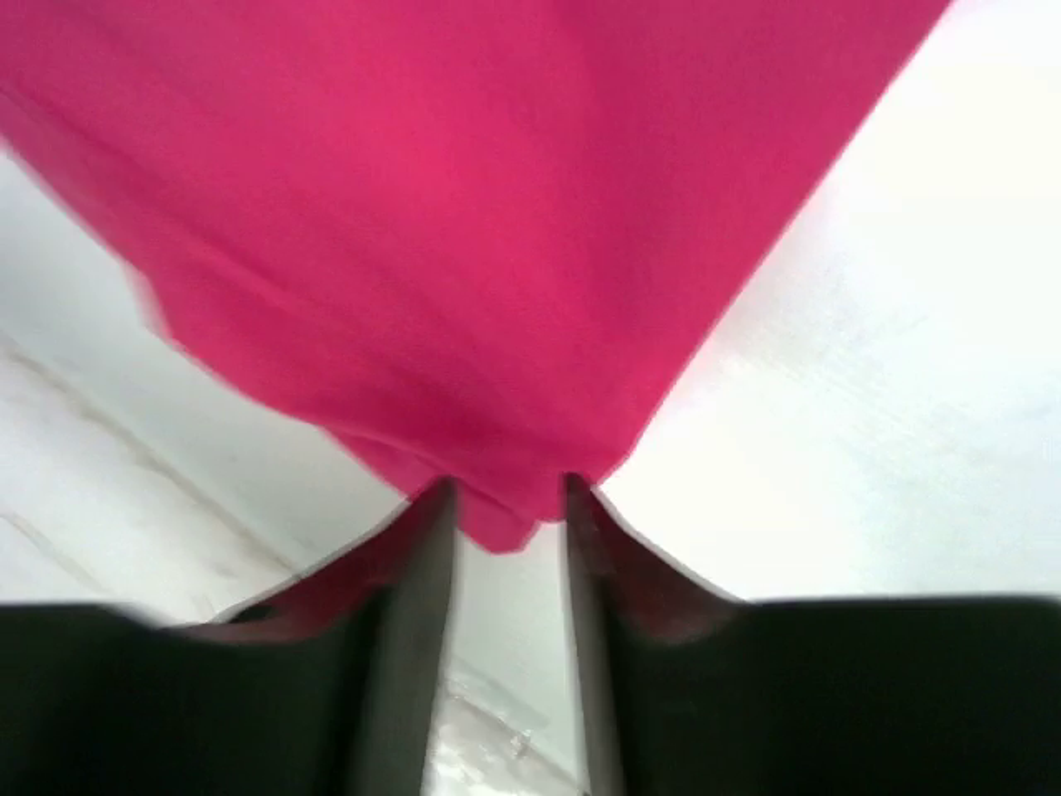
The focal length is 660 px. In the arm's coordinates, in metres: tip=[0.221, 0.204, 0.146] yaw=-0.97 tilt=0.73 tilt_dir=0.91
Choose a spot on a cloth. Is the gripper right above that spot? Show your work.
Cloth: at (455, 231)
Going straight down, the gripper lands at: (594, 403)
Offset right in the picture ≈ -0.050 m
Offset up in the picture ≈ 0.065 m
Picture right, in the arm's axes = (cos(yaw), sin(yaw)) = (cos(-0.97), sin(-0.97)) = (0.565, -0.825)
Picture up, in the arm's axes = (-sin(yaw), cos(yaw)) = (0.825, 0.565)
Move = offset right × picture right + offset up × picture up = -0.050 × (0.565, -0.825) + 0.065 × (0.825, 0.565) = (0.025, 0.078) m
Target = tip + move = (0.221, 0.204) + (0.025, 0.078) = (0.246, 0.282) m
Length of the move = √(0.025² + 0.078²) = 0.082 m
Lined up (within 0.02 m)? 0.082 ≥ 0.02, so no
